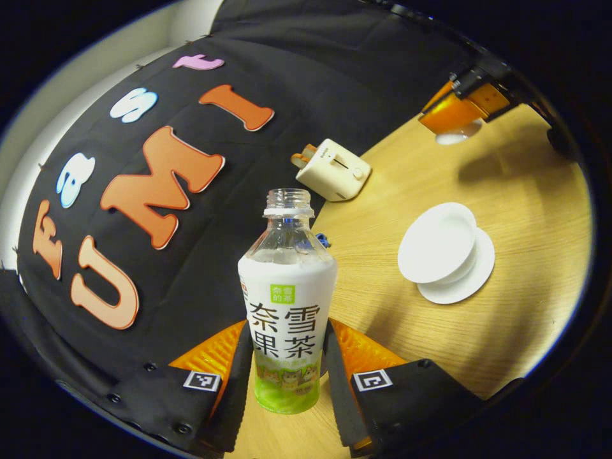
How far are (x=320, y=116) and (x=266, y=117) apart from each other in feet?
0.922

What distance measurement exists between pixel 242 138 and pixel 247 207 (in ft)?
1.071

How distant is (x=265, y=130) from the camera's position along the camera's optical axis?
29.49 inches

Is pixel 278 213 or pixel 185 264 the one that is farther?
pixel 185 264

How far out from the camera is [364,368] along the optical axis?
0.078 metres

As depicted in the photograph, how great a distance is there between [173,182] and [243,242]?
0.354m

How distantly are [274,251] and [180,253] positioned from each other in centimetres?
60.5

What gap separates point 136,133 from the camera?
21.19 inches

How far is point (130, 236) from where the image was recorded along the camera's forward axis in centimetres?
50.0

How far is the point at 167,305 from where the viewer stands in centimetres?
51.6

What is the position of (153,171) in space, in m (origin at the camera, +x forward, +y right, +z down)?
(0.557, -0.540, -0.243)

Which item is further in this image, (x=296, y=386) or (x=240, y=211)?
(x=240, y=211)

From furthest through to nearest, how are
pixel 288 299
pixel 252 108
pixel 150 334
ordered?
pixel 252 108
pixel 150 334
pixel 288 299

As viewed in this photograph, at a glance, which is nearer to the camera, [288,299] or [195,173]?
[288,299]

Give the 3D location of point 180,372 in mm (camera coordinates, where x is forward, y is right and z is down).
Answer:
(58, -57, 77)

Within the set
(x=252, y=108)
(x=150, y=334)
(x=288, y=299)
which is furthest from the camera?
(x=252, y=108)

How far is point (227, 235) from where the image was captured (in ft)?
2.088

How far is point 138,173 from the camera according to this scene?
1.754 ft

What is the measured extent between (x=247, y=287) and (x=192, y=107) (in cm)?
96.1

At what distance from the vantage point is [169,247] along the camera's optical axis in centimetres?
55.5

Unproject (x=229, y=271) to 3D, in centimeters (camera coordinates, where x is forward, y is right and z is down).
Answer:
(62.0, -25.0, 15.6)

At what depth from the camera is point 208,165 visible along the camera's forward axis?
0.637 metres

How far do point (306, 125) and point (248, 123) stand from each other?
271mm
